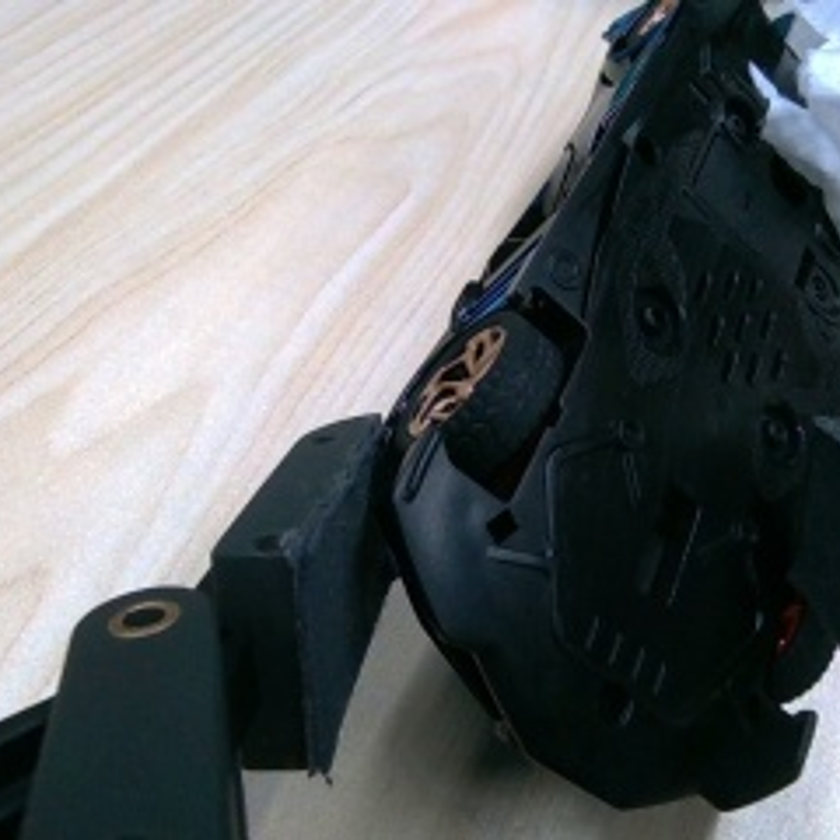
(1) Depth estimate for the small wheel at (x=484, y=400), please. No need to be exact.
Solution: It's 8 cm away.
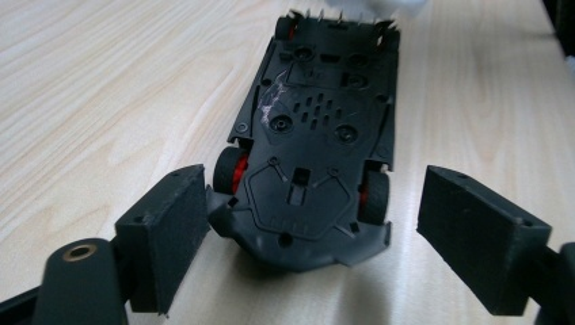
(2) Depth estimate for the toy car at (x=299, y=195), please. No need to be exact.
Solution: It's 10 cm away.
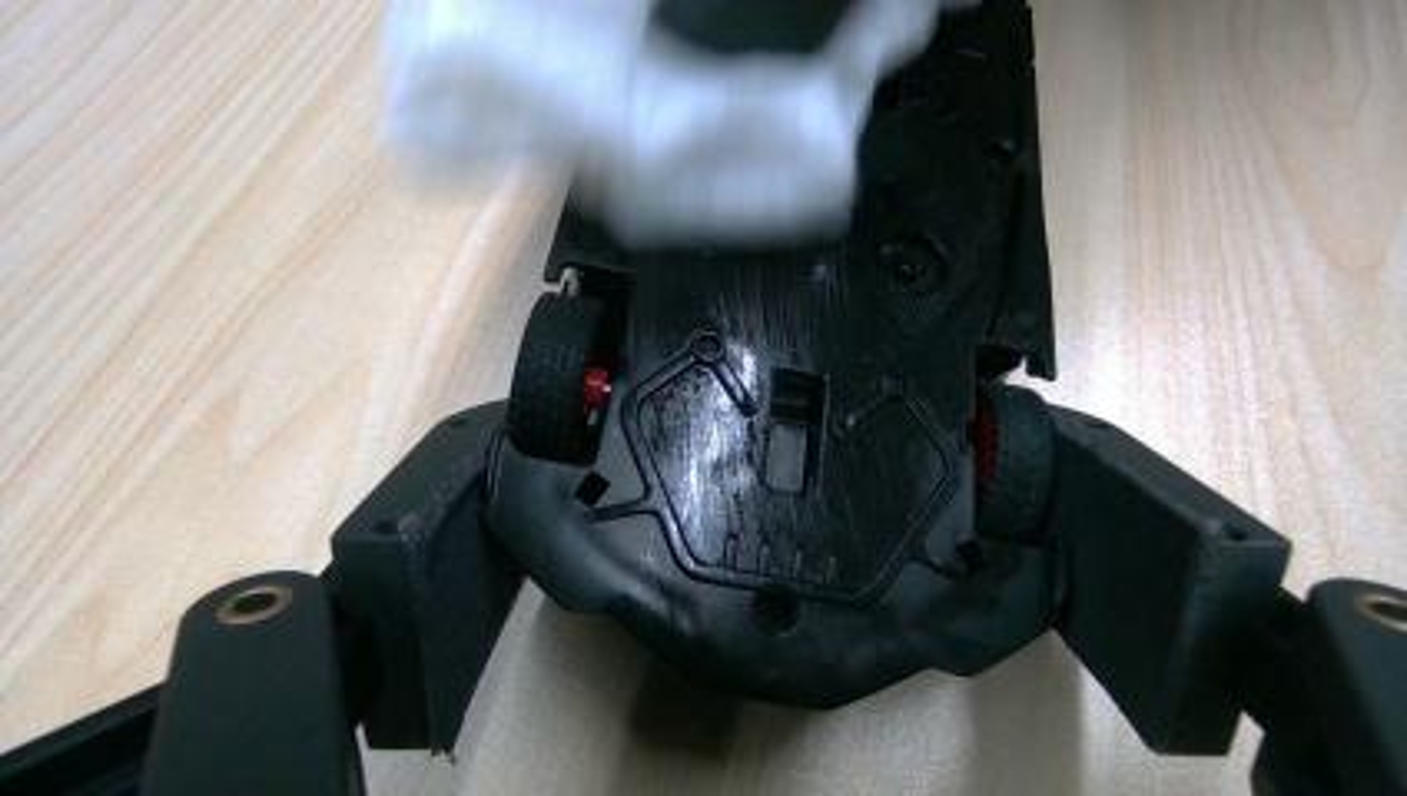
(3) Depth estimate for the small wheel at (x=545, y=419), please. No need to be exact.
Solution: It's 8 cm away.
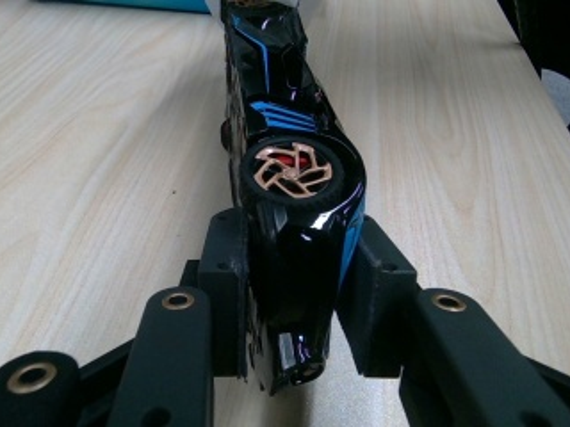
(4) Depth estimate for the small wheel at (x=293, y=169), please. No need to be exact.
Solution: It's 7 cm away.
